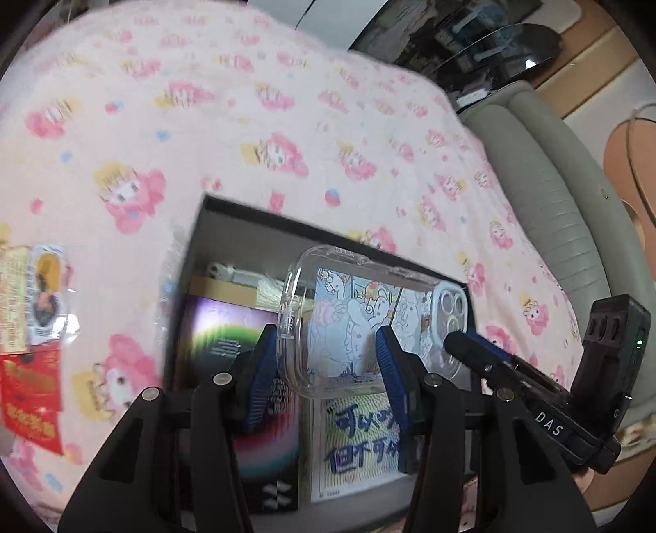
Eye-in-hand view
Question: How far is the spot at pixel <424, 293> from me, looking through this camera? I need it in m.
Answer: Roughly 0.152m.

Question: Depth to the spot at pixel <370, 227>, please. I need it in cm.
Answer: Roughly 37.4cm.

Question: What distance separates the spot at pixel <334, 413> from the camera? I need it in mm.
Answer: Roughly 203mm.

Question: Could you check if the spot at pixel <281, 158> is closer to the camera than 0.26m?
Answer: No.

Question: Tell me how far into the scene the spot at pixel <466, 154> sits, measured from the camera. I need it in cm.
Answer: Roughly 65.9cm.

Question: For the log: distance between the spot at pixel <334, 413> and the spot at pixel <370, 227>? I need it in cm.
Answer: Roughly 26.6cm.

